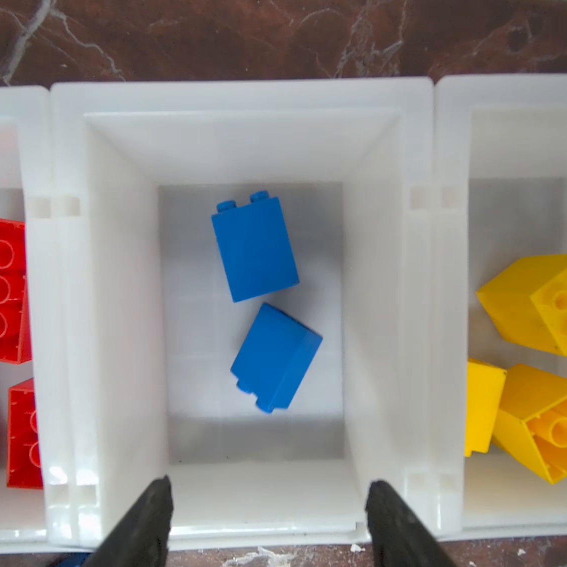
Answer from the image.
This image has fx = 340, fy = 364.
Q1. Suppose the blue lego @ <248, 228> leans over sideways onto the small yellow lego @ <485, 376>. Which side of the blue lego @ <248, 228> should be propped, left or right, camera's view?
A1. Right.

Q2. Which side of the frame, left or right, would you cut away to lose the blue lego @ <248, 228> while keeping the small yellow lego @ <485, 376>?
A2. Left.

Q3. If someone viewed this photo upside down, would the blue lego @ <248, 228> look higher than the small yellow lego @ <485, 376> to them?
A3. No.

